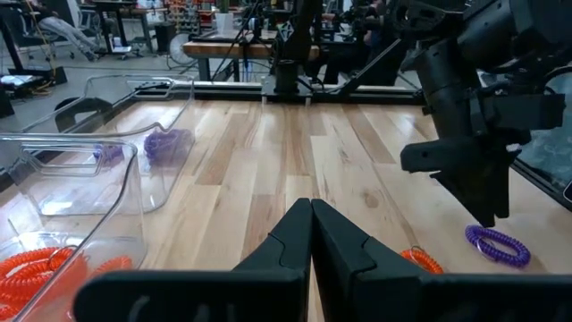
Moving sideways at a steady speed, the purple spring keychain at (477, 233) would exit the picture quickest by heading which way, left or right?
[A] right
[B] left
A
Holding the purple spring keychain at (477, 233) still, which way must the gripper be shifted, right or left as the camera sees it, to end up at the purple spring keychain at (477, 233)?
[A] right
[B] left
A
